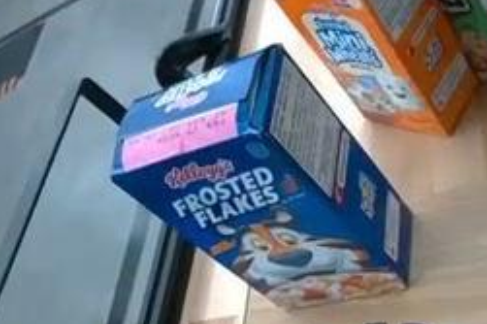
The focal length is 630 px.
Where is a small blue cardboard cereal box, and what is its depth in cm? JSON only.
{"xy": [243, 163], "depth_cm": 22.1}
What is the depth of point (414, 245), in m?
0.30
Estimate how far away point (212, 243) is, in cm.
27.0
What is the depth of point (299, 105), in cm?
22.8
